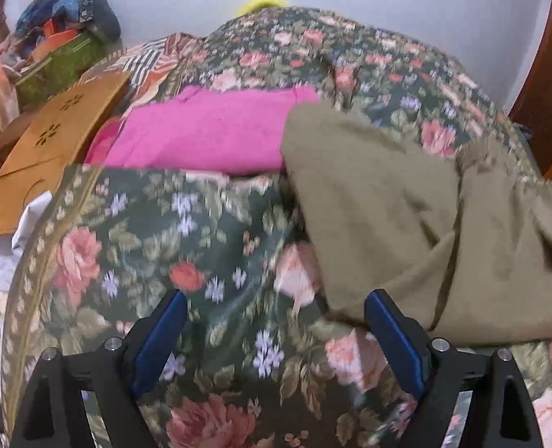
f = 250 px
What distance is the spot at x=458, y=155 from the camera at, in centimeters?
~20.7 cm
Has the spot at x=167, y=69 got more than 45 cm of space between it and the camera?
yes
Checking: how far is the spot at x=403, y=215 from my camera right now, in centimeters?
~14.2 cm
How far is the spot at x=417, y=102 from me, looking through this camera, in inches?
~10.5 in
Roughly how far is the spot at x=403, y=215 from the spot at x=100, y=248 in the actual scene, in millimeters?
~204 mm
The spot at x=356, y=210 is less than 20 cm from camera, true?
yes
